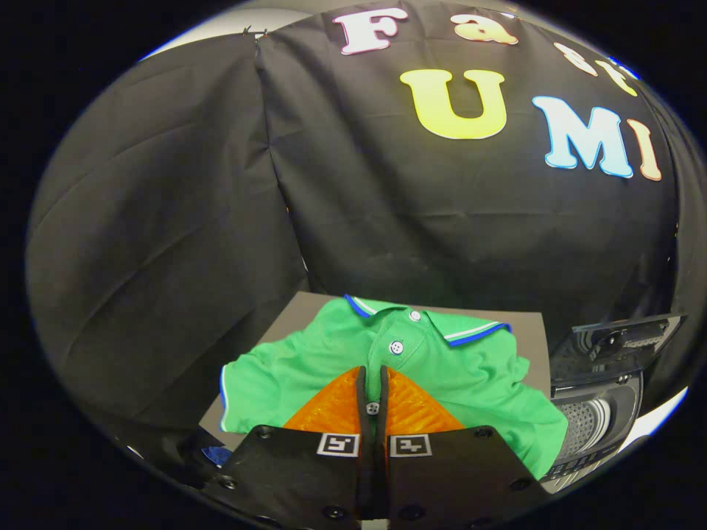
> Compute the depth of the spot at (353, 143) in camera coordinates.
About 65.5 cm.
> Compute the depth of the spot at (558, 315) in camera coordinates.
About 71.1 cm.
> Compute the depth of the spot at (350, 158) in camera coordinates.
About 68.5 cm.
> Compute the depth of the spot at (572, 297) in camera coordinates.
About 64.7 cm.
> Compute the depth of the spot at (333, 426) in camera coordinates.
About 7.6 cm.
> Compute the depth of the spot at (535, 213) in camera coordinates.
About 58.7 cm.
